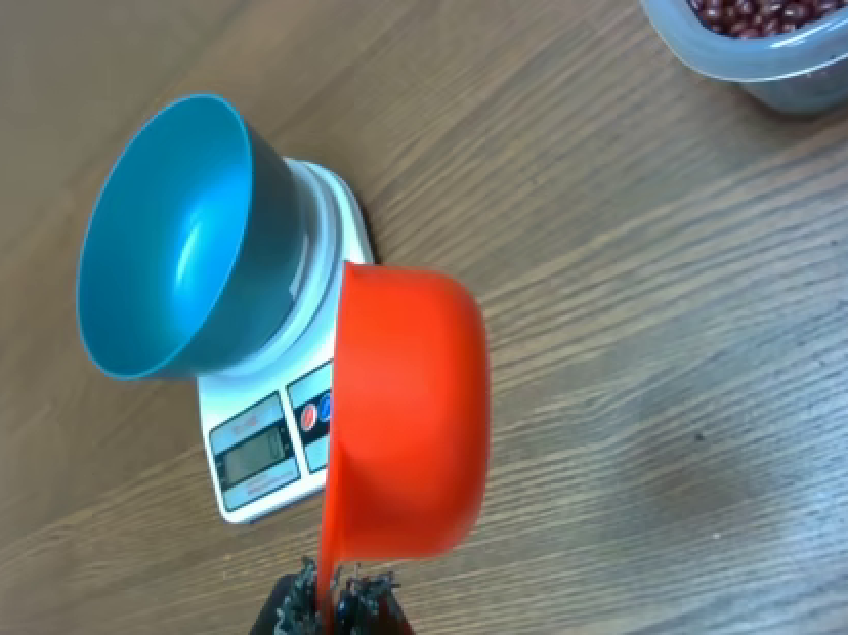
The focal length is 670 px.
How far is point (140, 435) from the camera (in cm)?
52.5
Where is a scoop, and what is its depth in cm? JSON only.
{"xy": [410, 441], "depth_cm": 9.5}
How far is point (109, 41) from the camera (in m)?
0.59
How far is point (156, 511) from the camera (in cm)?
48.9
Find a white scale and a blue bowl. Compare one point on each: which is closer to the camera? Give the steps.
White scale: at (265, 400), depth ≈ 40.6 cm
Blue bowl: at (193, 244), depth ≈ 45.3 cm
Compare the depths: 40.6 < 45.3
Closer: white scale
